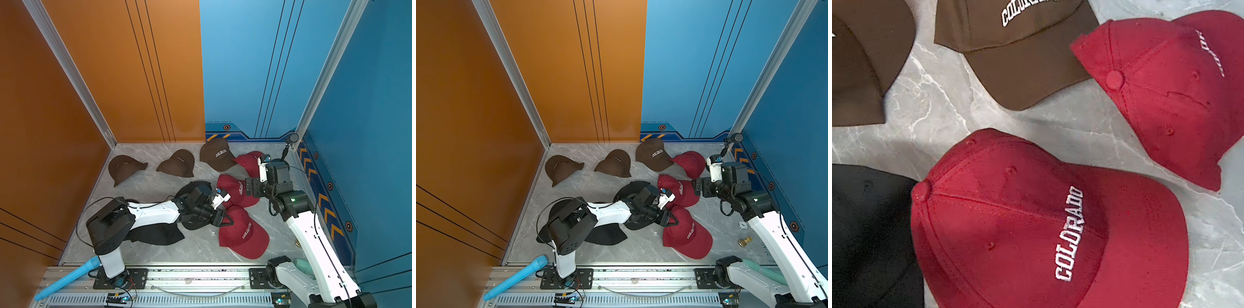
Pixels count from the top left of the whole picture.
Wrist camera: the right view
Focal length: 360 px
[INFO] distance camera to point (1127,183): 13 inches
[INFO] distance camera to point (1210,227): 13 inches
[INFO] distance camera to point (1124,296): 12 inches
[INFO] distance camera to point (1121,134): 16 inches
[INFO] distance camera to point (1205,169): 13 inches
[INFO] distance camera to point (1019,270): 12 inches
